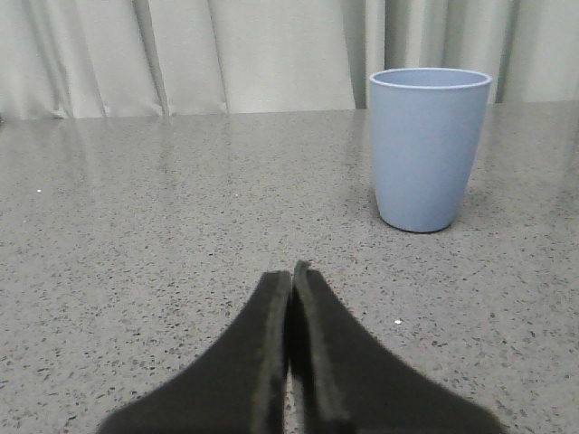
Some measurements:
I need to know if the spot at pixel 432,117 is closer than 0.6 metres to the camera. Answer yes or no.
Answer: Yes.
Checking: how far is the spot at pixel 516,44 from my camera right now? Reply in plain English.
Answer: It's about 0.663 metres away.
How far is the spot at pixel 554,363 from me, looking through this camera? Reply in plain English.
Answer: That's 0.204 metres.
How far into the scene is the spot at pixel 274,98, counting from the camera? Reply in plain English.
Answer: Looks like 0.645 metres.
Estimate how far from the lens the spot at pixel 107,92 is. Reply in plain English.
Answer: 0.633 metres, roughly.
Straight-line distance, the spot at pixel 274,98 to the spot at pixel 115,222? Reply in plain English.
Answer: Looks like 0.361 metres.
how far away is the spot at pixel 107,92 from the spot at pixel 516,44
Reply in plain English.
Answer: Around 0.596 metres.
